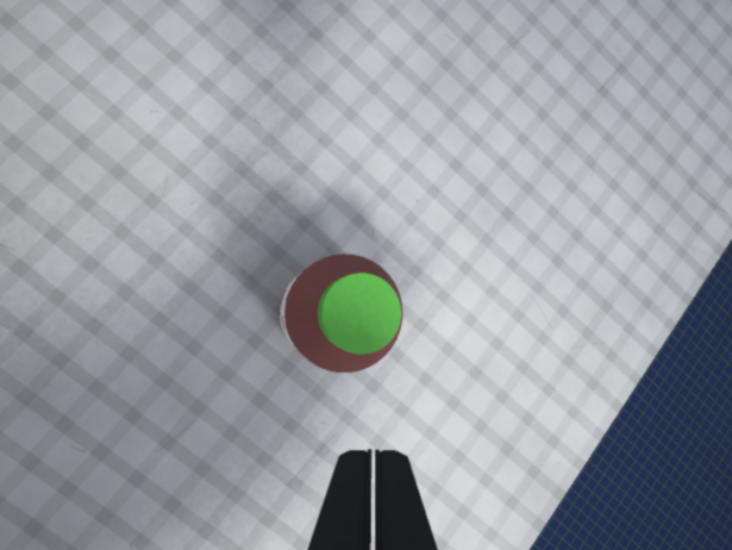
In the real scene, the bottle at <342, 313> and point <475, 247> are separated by 6.3 inches, point to point.
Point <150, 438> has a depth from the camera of 10.2 inches.
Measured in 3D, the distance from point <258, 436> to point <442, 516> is 4.9 inches.
